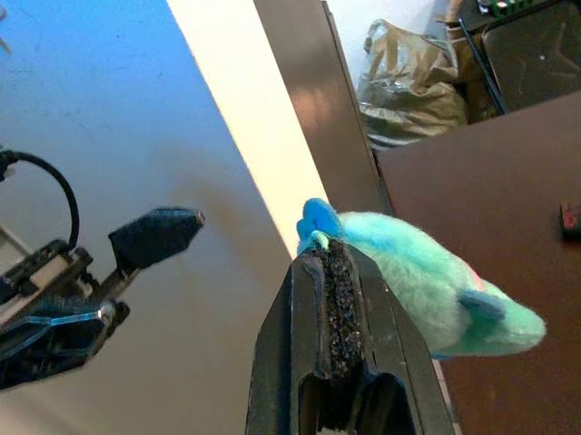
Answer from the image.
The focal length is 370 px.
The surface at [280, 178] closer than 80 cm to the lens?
yes
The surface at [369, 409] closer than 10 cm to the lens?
yes
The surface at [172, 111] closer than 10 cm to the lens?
no
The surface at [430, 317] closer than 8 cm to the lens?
no
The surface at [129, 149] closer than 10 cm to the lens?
no
